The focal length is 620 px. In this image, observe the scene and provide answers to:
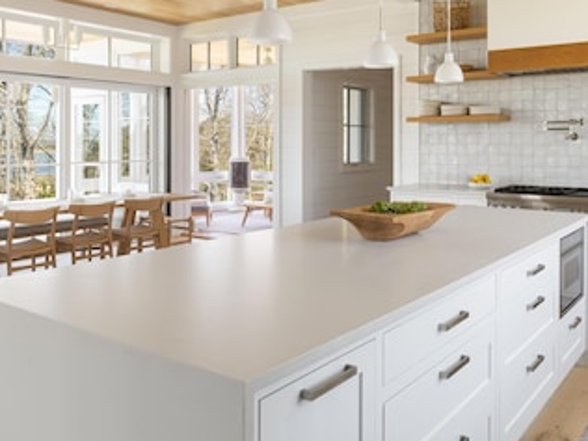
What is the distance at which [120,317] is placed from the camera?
4.57ft

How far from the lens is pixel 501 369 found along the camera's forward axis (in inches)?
85.8

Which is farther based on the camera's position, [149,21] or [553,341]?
[149,21]

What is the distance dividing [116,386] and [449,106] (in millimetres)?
4596

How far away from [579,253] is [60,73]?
16.7ft

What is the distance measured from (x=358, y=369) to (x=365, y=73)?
21.6 ft

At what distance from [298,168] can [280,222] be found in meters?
0.65

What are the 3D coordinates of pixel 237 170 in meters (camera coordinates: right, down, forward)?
(-0.83, -0.75, 8.99)

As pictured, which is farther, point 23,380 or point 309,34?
point 309,34

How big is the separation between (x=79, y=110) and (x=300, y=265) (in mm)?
5371

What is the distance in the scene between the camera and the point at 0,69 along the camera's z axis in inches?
222

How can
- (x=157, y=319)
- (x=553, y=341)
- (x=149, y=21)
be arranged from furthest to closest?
(x=149, y=21) > (x=553, y=341) > (x=157, y=319)

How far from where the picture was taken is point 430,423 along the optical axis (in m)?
1.70

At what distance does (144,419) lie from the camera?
1.20 meters

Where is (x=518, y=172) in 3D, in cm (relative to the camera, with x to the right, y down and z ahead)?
(188, -42, 521)

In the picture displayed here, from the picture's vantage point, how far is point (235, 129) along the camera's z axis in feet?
32.9

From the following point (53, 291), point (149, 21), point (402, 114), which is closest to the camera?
point (53, 291)

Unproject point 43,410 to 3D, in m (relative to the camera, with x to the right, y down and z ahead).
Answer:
(-0.56, 0.42, 1.41)

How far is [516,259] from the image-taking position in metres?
2.28

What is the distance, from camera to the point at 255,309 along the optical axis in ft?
4.80

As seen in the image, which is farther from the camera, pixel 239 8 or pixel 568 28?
pixel 239 8

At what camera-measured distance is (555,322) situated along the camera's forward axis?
111 inches

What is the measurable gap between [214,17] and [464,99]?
3.16 meters
